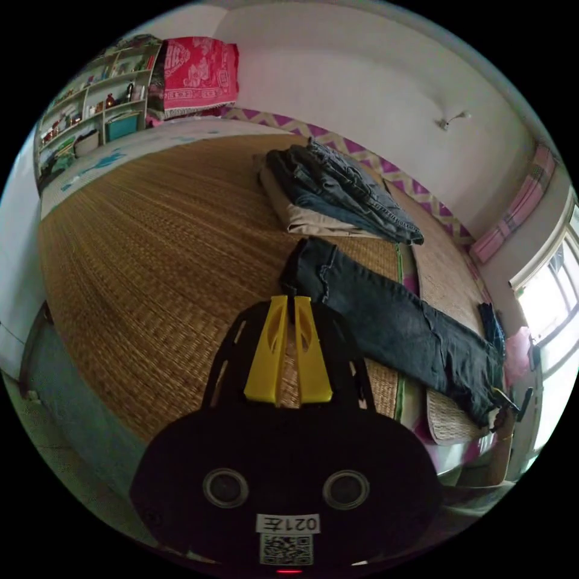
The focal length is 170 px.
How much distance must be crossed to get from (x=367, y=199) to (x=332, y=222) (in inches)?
3.97

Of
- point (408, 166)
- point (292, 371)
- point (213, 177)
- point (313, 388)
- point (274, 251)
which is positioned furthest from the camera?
point (408, 166)

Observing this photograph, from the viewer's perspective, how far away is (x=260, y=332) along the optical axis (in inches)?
3.53

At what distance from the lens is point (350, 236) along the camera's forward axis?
0.380 metres

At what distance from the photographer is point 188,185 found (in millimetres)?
324

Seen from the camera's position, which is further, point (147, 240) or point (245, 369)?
point (147, 240)

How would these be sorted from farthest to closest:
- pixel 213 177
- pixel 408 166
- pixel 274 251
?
pixel 408 166, pixel 213 177, pixel 274 251

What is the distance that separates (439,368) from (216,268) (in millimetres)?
457

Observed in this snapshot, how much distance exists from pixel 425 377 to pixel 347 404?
305mm

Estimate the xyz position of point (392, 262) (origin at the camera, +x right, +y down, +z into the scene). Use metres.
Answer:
(0.258, -0.085, 0.391)

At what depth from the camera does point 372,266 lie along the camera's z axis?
0.347 m

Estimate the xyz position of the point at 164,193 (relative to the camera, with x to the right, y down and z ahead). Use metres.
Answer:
(-0.298, -0.238, 0.289)

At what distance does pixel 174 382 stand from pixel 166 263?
0.542 ft

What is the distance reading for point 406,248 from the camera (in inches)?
20.46

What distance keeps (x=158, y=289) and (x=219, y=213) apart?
0.188 m

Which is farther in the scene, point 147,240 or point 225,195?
point 225,195

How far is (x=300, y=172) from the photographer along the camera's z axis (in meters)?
0.270

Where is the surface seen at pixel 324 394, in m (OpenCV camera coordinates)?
(0.013, 0.040, 0.061)

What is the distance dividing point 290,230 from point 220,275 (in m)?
0.147

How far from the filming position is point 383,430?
0.042 metres

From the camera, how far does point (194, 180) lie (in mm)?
343

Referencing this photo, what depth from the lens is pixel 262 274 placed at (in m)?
0.248

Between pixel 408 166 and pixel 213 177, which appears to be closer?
pixel 213 177
